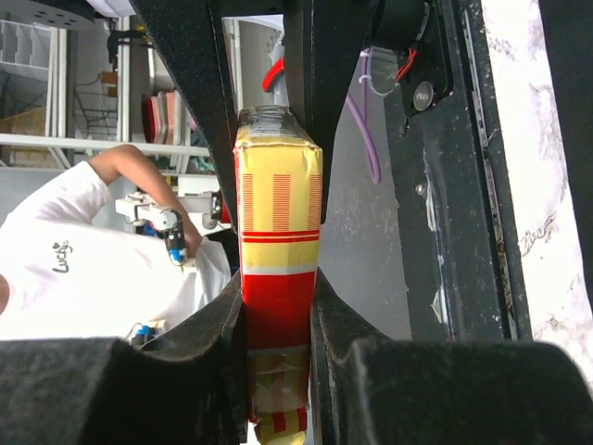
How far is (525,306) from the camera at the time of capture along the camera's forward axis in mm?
296

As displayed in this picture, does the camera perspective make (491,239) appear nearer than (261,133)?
No

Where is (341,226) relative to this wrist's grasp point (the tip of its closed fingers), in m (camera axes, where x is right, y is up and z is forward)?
(0.073, 0.017, 0.438)

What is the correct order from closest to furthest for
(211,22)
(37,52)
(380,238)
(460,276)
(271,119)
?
(211,22), (271,119), (460,276), (380,238), (37,52)

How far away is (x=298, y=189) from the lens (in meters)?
0.086

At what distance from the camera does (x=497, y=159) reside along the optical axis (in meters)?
0.323

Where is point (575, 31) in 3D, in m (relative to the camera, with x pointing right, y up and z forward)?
(0.197, 0.138, 0.257)

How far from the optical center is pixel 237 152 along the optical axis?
0.083m

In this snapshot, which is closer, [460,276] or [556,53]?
[556,53]

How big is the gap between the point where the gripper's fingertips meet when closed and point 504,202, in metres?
0.252

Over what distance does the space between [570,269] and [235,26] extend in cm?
224.3

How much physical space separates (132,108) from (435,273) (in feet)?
6.763

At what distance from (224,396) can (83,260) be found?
3.305ft

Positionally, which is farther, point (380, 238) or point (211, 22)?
point (380, 238)

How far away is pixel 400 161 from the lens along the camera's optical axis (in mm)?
440

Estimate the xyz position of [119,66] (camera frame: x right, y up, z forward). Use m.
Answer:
(-0.964, 0.848, 1.920)

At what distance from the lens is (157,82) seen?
6.697 ft

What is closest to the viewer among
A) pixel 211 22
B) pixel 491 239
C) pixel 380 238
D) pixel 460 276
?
pixel 211 22

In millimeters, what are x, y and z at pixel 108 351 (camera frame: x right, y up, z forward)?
(-17, -12, 33)

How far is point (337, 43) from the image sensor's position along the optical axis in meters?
0.091

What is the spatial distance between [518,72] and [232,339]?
330 mm

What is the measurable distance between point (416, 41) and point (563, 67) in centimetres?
17.3

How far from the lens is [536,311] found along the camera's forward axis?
0.286 meters

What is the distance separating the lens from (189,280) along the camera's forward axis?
968 mm

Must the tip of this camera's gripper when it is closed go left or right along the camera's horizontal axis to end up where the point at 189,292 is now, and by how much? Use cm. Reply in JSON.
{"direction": "left", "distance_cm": 28.7}

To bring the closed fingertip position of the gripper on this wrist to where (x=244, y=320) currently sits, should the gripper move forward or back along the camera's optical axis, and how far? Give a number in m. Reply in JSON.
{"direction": "back", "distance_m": 0.060}

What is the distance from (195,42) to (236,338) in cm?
6.7
